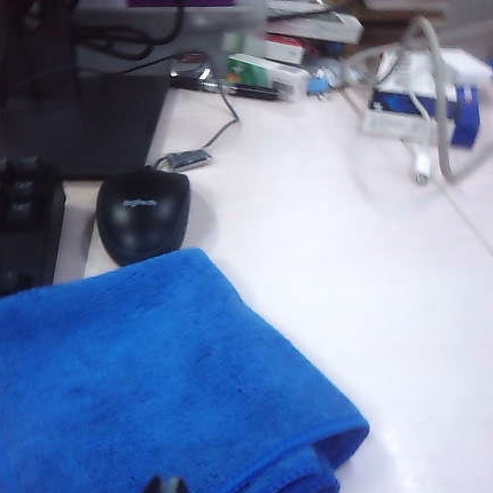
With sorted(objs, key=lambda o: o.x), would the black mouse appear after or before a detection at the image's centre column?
Before
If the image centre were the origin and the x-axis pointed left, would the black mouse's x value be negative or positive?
Positive
